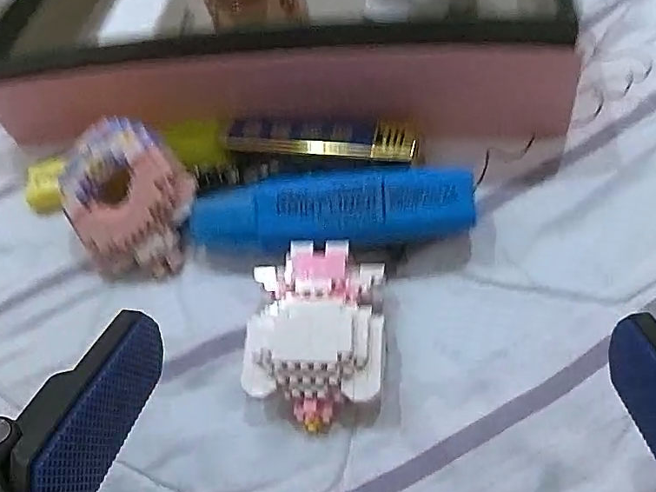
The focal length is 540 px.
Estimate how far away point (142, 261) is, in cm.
18.8
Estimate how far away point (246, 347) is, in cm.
15.8
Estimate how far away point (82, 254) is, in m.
0.202
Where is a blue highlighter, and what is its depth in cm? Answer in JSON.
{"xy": [384, 203], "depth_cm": 17.7}
